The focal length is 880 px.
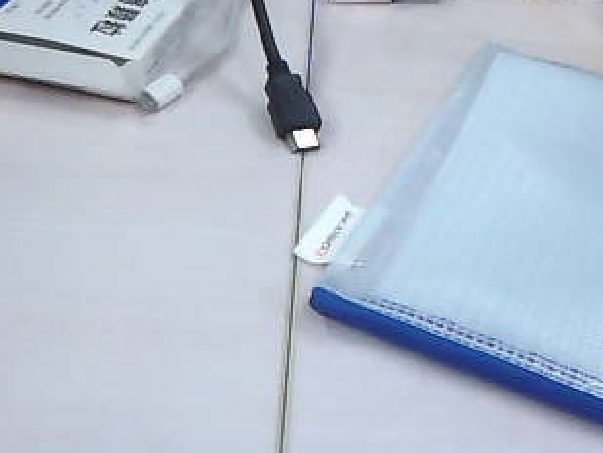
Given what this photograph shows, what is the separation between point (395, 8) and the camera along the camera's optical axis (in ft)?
1.695

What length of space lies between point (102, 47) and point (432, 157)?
15.5 centimetres

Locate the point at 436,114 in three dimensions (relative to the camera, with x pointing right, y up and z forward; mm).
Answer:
(65, 54, 421)

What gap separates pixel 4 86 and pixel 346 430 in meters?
0.235

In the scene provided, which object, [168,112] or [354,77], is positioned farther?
[354,77]

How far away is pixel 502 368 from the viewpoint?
286mm

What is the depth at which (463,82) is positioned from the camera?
0.449 m

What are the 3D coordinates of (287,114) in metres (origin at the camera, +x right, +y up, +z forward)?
(-0.006, 0.049, 0.384)

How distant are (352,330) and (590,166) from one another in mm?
161

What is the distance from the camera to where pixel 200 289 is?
0.311 meters

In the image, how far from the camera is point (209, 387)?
0.277 metres

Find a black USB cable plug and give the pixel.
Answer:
[295,108]

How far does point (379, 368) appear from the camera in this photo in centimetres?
29.0

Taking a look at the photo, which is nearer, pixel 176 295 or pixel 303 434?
pixel 303 434

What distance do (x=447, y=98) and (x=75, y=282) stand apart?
0.212m

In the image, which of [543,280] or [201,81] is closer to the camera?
[543,280]

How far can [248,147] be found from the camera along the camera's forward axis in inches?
15.14

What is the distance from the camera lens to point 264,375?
28.3cm
